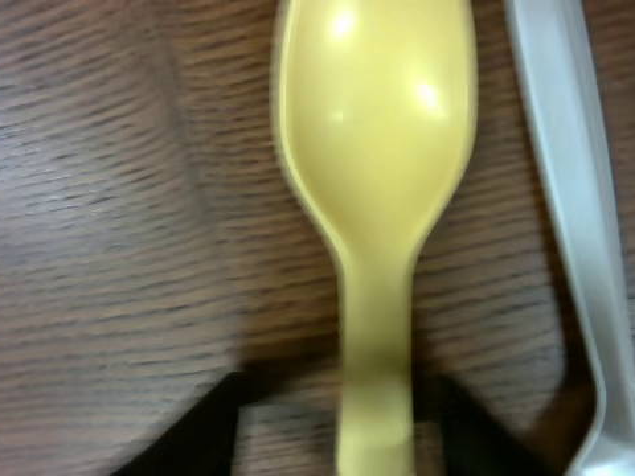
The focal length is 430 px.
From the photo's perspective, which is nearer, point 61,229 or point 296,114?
point 296,114

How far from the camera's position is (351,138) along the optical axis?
0.236 feet

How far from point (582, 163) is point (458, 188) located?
0.02 m

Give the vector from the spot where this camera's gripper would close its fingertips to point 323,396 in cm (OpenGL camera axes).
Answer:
(-0.3, -0.2, -0.4)

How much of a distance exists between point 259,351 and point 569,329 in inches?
2.68

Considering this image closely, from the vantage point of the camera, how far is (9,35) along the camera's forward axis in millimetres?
83

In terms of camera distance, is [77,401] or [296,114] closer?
[296,114]

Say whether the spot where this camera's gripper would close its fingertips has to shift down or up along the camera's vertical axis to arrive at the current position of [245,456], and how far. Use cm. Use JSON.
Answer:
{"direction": "down", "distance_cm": 1.9}

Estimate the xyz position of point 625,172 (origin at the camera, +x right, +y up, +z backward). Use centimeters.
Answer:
(6.0, 1.3, -8.0)

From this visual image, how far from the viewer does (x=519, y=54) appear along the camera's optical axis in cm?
7.6

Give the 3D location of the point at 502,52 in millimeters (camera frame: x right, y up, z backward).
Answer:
(34, 34, -76)

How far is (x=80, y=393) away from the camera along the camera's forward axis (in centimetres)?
10.4

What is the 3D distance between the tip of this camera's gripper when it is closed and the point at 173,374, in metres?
0.04

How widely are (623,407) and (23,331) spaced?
0.14 metres

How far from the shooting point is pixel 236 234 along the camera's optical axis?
9.0cm

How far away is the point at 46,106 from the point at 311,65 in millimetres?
55

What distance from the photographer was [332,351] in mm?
96

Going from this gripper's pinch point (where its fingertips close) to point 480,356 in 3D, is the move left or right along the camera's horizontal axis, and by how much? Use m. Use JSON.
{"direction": "right", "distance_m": 0.032}

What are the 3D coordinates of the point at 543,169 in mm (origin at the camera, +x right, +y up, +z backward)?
(44, 13, -81)

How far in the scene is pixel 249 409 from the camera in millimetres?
102

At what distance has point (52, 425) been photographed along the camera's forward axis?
107mm

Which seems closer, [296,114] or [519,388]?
[296,114]

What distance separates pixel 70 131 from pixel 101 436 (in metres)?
0.07

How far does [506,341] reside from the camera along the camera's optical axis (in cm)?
9.2
